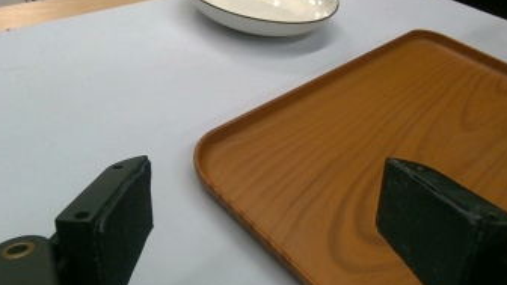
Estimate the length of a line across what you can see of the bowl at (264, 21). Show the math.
True span ≈ 14.4 cm
Opposite edges: (202, 13), (334, 13)
Span in pixels = 334 - 202 = 132 px
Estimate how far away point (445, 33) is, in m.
0.432
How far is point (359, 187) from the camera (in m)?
0.221
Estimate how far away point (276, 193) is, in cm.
20.9
